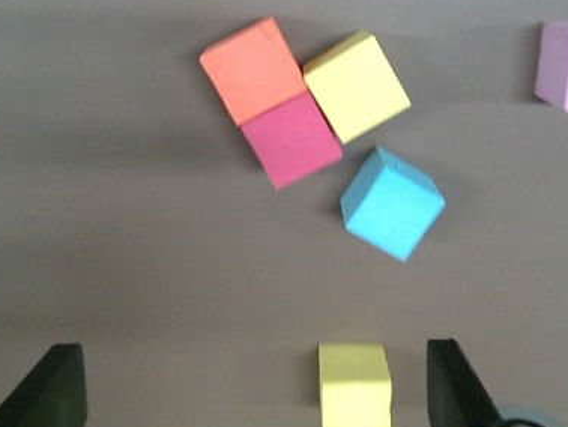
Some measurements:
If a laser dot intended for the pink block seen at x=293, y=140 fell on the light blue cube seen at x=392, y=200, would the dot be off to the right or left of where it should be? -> right
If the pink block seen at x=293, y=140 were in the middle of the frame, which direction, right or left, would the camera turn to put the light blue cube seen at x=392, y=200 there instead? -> right
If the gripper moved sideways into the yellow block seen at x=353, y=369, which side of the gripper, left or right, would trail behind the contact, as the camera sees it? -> left
